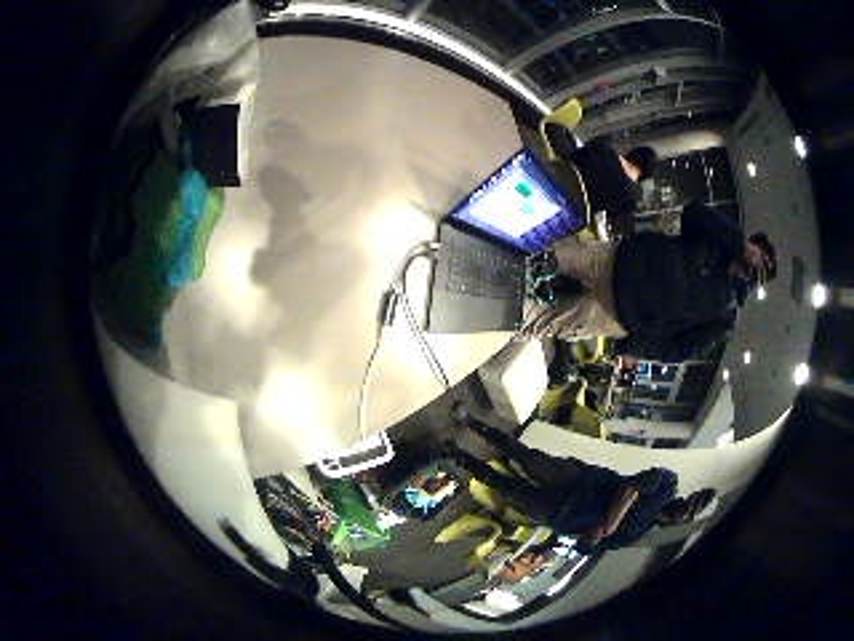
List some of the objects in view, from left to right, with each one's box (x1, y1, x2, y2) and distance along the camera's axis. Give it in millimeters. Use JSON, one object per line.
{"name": "white cable", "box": [400, 291, 451, 390], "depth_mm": 397}
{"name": "laptop", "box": [427, 150, 587, 334], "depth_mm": 441}
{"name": "yellow chair", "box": [536, 379, 587, 422], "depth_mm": 2005}
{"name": "yellow chair", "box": [539, 99, 584, 163], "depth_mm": 1408}
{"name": "yellow chair", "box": [571, 337, 608, 363], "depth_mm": 2500}
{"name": "yellow chair", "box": [571, 403, 608, 438], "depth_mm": 1581}

